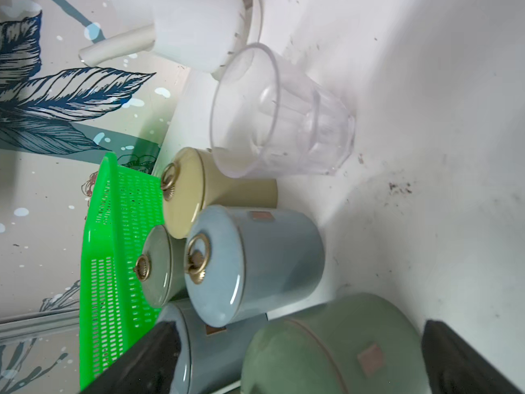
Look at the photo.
Query: The small sticker at (370, 358): how far above or below the gripper axis, as the wrist camera sees it? [centimetres] Answer in a sentence.
Result: Measured in the wrist cam image, the small sticker at (370, 358)'s vertical distance from the end effector's aim line is 4.4 cm down.
Query: The grey-green canister at (333, 364): how far above or below the gripper axis, as the wrist camera sees it? [centimetres] Answer in a sentence.
Result: Measured in the wrist cam image, the grey-green canister at (333, 364)'s vertical distance from the end effector's aim line is 3.5 cm down.
Query: Is the small sticker at (370, 358) on the left or right of the gripper as seen in the photo? Answer in a sentence.
Result: For alignment with the small sticker at (370, 358), the direction of travel is right.
Query: Compared with the jaws, is the grey-green canister at (333, 364) on the left or the right? Answer in a sentence.
Result: Relative to the gripper, the grey-green canister at (333, 364) is on the right.
